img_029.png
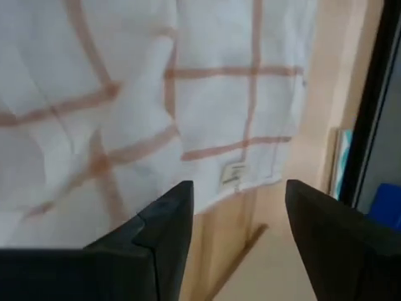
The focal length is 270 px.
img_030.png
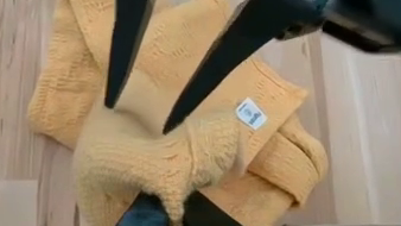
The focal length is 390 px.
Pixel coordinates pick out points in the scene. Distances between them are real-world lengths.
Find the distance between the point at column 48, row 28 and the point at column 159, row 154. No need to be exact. Just about 373 millimetres.
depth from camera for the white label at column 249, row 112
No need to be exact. 440 millimetres or so.
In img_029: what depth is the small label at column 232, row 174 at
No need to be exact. Estimated at 233 millimetres.
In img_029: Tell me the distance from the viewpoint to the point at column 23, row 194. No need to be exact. It's roughly 161 millimetres from the lens.
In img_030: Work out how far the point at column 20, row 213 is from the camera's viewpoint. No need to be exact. Close to 364 millimetres.
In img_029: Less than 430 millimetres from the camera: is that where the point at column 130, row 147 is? Yes
